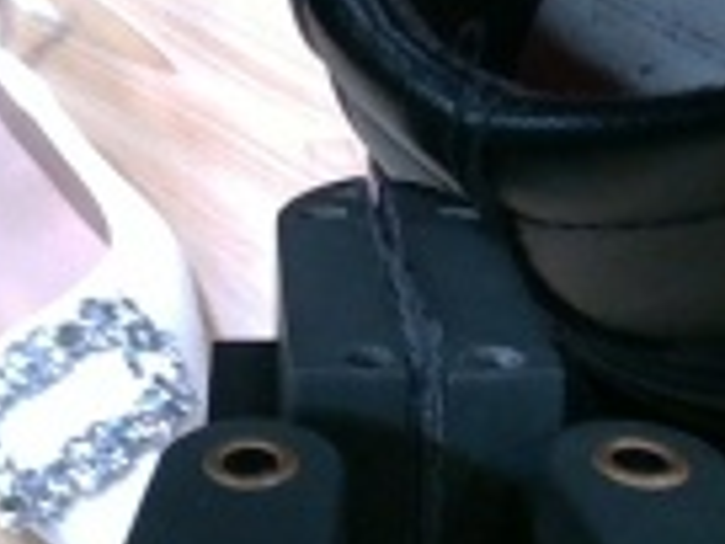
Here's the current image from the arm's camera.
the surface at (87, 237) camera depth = 33.0 cm
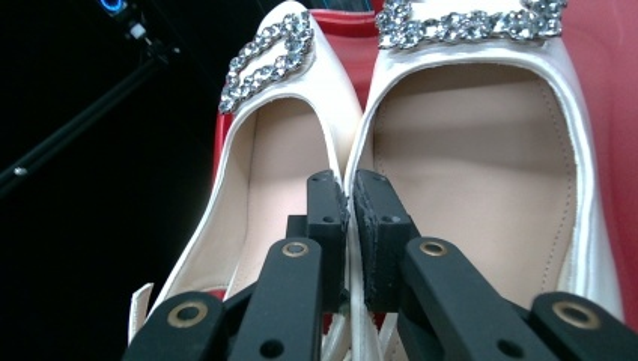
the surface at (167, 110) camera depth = 108.1 cm
